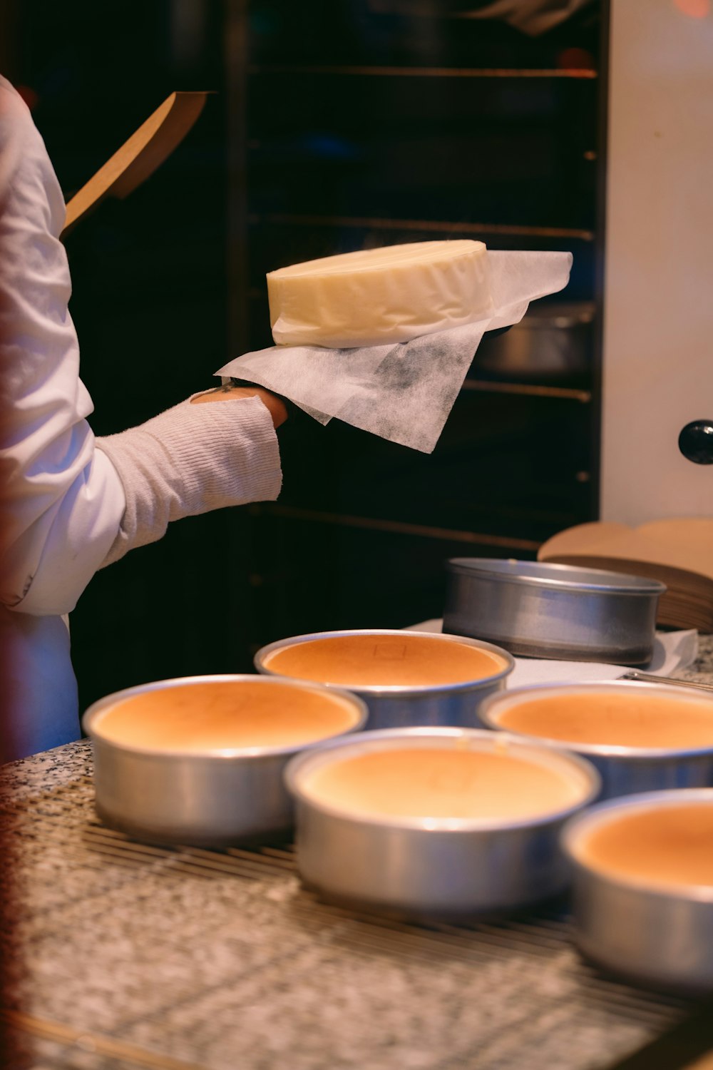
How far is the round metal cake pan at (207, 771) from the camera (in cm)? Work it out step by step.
Edge pixels: (83, 721), (365, 721)
Actual span: about 19.6 cm
Apparent span = 365 - 83 = 282 px
Focal length: about 2580 px
Depth = focal length * actual span / apparent span = 2580 * 19.6 / 282 = 179.3 cm
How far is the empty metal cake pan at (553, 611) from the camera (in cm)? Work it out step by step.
Edge pixels: (445, 599), (655, 623)
Actual span: about 18.3 cm
Apparent span = sqrt((655 - 445)^2 + (623 - 599)^2) = 211 px
Depth = focal length * actual span / apparent span = 2580 * 18.3 / 211 = 223.8 cm
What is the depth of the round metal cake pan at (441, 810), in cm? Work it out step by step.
Edge pixels: (284, 781), (599, 781)
Actual span: about 20.8 cm
Apparent span = 599 - 284 = 315 px
Depth = focal length * actual span / apparent span = 2580 * 20.8 / 315 = 170.4 cm
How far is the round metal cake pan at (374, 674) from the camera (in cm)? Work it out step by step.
Edge pixels: (254, 664), (515, 664)
Actual span: about 19.2 cm
Apparent span = 515 - 254 = 261 px
Depth = focal length * actual span / apparent span = 2580 * 19.2 / 261 = 189.8 cm
